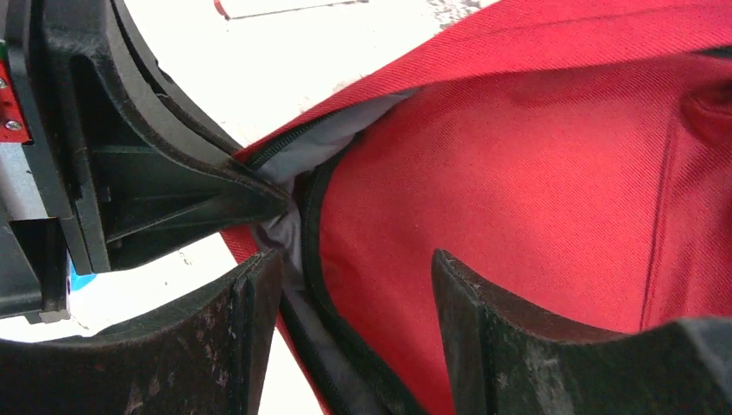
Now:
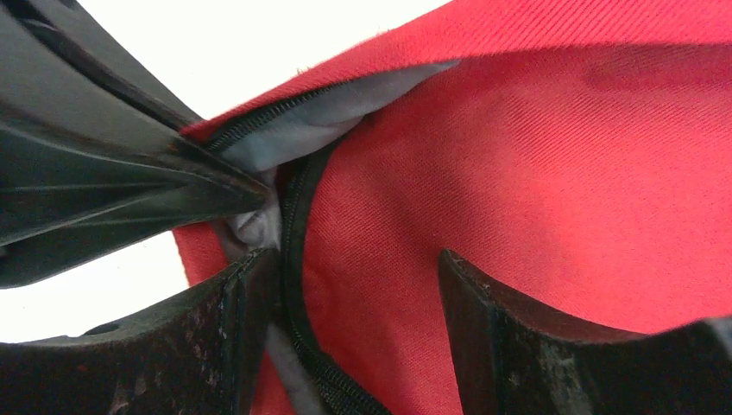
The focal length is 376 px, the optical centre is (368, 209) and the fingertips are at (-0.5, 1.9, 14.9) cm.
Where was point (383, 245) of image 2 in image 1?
[380, 238]
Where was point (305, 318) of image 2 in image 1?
[327, 297]
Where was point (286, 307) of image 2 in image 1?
[311, 288]
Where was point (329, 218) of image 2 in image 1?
[336, 217]
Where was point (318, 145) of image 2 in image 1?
[324, 158]
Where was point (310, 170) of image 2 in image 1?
[320, 177]
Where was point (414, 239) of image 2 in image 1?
[404, 234]
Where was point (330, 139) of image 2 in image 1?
[332, 153]
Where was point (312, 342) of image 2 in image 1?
[335, 316]
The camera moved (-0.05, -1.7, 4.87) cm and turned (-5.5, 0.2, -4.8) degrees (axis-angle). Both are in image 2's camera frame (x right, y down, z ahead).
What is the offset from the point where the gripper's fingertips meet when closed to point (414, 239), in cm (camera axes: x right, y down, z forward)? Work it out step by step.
In image 1: (404, 234)
Lens distortion: small
With the camera's turn undone = (404, 234) rotated by (5.5, -0.2, 4.8) degrees = (402, 201)
Shift in y = 201 − 239 = -38 px
Pixels from centre = 201 − 209 = -8 px
Depth = (focal length × move down − pixels from centre × move ahead) ÷ shift = (376 × (-1.7) − (-8) × 4.87) ÷ (-38) = (-639.2 − (-38.96)) ÷ (-38) = -600.24 ÷ (-38) = 15.8 cm
Right of the camera = (x − centre x) × depth ÷ focal length = (414 − 368) × 15.8 ÷ 376 = 1.9 cm
Down from the camera = (y − centre y) × depth ÷ focal length = (239 − 209) × 15.8 ÷ 376 = 1.3 cm
Offset = (right, down, depth) − fingertips = (1.9, 1.3, 15.8) − (-0.5, 1.9, 14.9) = (2.4, -0.6, 0.9) cm
Between the fingers? maybe
